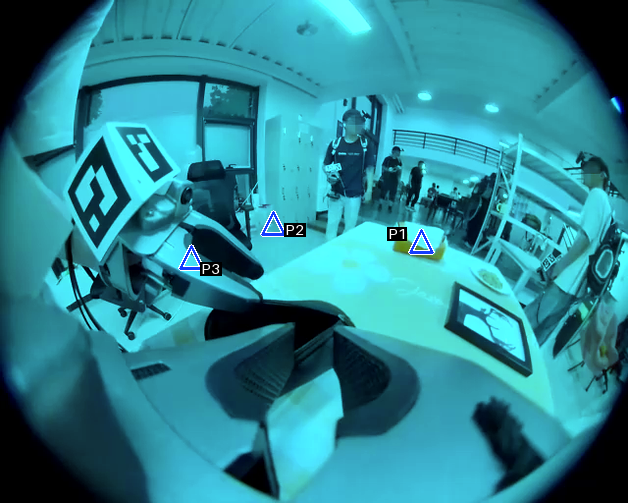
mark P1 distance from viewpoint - 0.4 metres.
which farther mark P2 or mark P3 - Mark P2.
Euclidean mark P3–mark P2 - 2.5 metres.
